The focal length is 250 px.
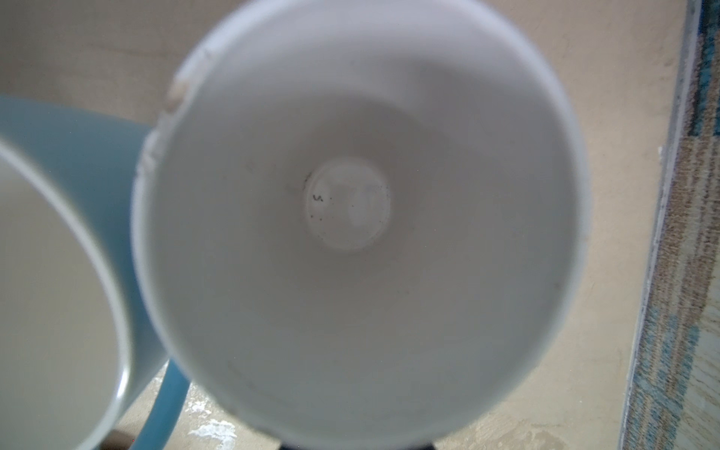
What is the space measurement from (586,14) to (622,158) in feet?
0.26

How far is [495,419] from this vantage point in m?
0.19

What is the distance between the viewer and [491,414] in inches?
7.61

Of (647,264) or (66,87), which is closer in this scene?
(66,87)

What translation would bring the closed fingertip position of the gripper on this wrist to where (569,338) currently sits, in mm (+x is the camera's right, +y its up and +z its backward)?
(154, -27, -86)

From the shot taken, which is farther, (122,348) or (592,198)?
(592,198)

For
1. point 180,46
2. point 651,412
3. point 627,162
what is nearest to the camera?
point 180,46

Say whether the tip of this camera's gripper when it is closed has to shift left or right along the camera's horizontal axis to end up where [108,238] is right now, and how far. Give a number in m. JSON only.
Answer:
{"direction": "left", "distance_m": 0.046}

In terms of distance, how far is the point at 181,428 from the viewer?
0.18 meters

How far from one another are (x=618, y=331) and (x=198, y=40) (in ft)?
1.04

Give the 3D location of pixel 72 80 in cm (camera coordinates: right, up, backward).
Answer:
(-14.6, 6.8, -13.0)

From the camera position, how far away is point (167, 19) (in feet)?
0.41

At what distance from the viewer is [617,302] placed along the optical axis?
0.17 m

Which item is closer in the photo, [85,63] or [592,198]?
[85,63]

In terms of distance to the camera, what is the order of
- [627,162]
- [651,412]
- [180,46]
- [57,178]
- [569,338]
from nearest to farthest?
[57,178]
[180,46]
[627,162]
[569,338]
[651,412]

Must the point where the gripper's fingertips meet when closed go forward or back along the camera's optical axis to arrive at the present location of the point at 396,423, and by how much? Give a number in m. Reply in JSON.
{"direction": "back", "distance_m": 0.043}

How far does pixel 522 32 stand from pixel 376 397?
174 mm

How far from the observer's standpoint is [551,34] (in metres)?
0.13

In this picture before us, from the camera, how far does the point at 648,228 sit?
163 mm

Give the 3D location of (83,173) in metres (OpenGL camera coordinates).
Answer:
(-0.053, 0.009, -0.049)

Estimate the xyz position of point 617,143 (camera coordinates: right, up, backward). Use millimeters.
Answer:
(155, 44, -149)

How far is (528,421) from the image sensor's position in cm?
19.6

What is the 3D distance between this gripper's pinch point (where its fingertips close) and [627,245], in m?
0.20

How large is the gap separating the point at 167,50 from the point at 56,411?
144 millimetres

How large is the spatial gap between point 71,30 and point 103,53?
0.02m

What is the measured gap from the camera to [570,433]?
20.1 cm

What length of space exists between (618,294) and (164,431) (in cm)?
26.8
